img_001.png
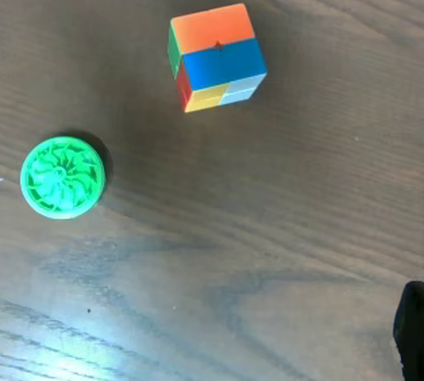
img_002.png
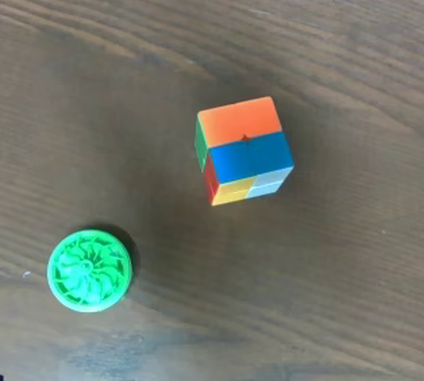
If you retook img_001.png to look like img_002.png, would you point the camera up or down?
up
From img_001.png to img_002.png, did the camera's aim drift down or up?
up
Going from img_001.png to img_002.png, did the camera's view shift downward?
no
